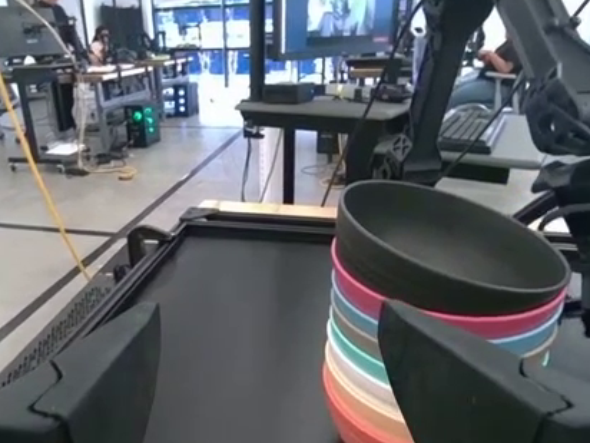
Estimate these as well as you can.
How far forward until the jaws are level with the black bowl at [441, 250]?
Answer: 0.250 meters
